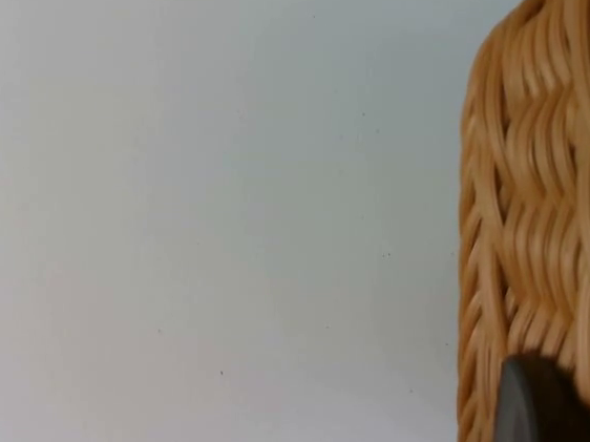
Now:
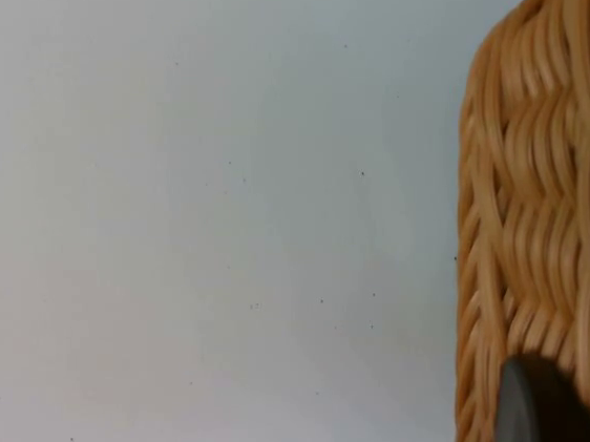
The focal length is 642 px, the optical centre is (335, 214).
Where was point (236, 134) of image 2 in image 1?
[367, 79]
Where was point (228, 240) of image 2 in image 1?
[359, 186]
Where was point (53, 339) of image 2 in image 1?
[201, 275]
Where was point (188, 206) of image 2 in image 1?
[321, 151]
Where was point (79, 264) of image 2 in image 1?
[223, 205]
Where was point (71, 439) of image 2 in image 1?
[219, 368]
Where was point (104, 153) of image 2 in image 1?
[244, 99]
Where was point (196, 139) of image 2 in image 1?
[329, 84]
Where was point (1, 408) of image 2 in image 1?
[157, 337]
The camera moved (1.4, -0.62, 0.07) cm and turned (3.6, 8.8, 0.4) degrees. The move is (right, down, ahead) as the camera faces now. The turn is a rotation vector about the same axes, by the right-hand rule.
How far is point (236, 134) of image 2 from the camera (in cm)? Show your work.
In image 1: (367, 79)
Lens distortion: small
Without the rotation = (367, 79) rotated by (-3.6, -8.8, -0.4) degrees = (267, 120)
Parallax in x = 267 - 236 = 31 px
Pixels from centre = 267 - 335 = -68 px
Depth = (focal length * move right - pixels from centre * move ahead) / parallax = (642 * 1.4 - (-68) * 0.07) / 31 = (898.8 - (-4.76)) / 31 = 903.56 / 31 = 29.1 cm
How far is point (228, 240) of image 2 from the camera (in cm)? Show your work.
In image 1: (359, 186)
Lens distortion: small
Without the rotation = (359, 186) rotated by (-3.6, -8.8, -0.4) degrees = (260, 227)
Parallax in x = 260 - 228 = 32 px
Pixels from centre = 260 - 335 = -75 px
Depth = (focal length * move right - pixels from centre * move ahead) / parallax = (642 * 1.4 - (-75) * 0.07) / 32 = (898.8 - (-5.25)) / 32 = 904.05 / 32 = 28.3 cm
